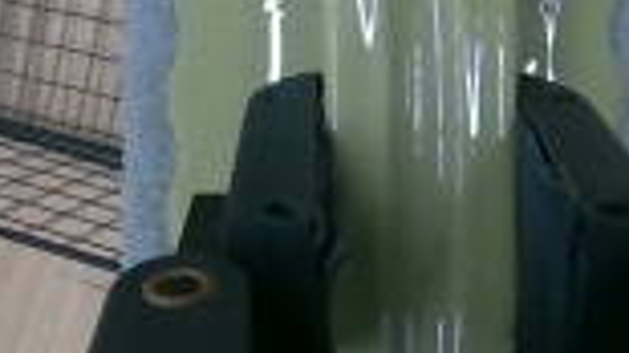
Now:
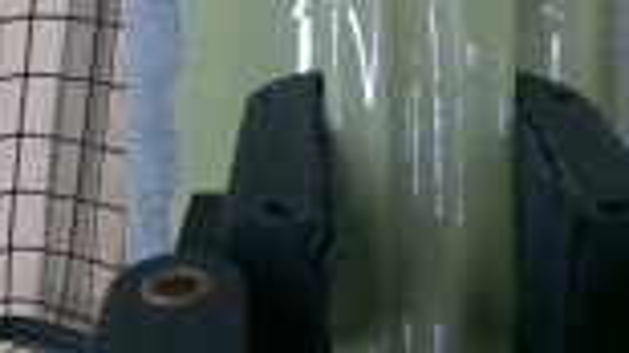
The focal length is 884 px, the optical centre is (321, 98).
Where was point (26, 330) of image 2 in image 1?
out of view
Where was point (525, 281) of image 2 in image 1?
on the gripper
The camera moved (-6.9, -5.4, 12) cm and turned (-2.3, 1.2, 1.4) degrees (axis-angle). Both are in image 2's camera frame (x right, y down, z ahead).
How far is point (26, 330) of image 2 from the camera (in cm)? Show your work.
In image 1: out of view, so can't triangulate
Depth ≈ 19.7 cm
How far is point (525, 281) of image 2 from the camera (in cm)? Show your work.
In image 1: it moves with the camera, so can't triangulate
Depth ≈ 8.6 cm
